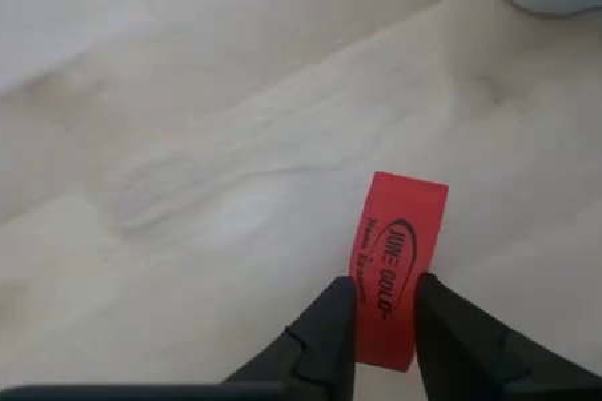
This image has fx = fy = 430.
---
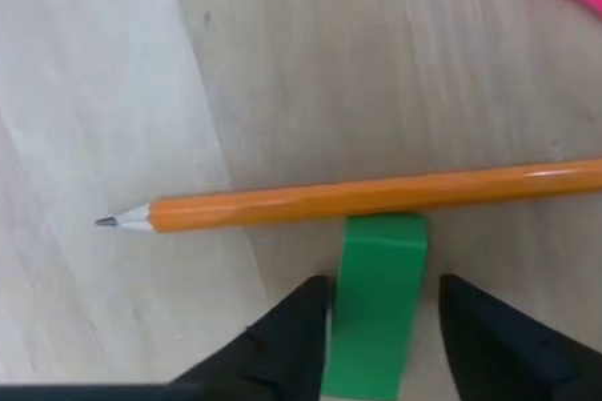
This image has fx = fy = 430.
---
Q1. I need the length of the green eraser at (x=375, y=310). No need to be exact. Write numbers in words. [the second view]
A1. Four centimetres

